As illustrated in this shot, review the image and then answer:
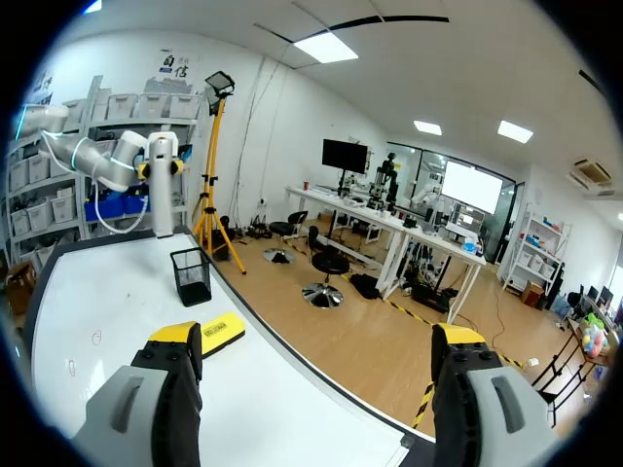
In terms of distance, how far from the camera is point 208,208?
1.655 meters

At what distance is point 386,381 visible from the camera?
1.001 metres

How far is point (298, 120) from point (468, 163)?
14.266ft

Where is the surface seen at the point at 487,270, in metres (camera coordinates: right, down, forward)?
(3.841, 0.737, 3.403)

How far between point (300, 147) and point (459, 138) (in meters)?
3.615

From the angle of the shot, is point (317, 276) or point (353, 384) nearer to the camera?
point (353, 384)

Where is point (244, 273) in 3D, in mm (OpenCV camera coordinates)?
(-691, 343, 1873)

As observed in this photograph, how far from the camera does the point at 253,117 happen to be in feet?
7.777

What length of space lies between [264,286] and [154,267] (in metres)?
1.372

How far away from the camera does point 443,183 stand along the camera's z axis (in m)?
1.697

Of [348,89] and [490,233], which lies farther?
[490,233]

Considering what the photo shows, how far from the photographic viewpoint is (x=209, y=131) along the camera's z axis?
1.980 meters

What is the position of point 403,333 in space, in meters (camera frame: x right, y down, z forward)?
(0.715, 0.783, 1.457)

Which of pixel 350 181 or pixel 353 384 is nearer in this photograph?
pixel 353 384

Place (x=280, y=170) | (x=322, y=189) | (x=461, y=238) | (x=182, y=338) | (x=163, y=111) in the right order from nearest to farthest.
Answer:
(x=182, y=338) → (x=163, y=111) → (x=461, y=238) → (x=322, y=189) → (x=280, y=170)

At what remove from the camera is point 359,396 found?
0.898 meters

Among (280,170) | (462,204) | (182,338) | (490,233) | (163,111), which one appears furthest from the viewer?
(490,233)

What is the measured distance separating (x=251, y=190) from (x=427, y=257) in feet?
8.860

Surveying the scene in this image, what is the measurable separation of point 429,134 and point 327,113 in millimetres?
2695

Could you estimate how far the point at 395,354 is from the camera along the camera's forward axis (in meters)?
1.228

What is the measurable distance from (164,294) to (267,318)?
1132mm

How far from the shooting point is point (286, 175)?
125.90 inches

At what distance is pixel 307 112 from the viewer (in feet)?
9.784
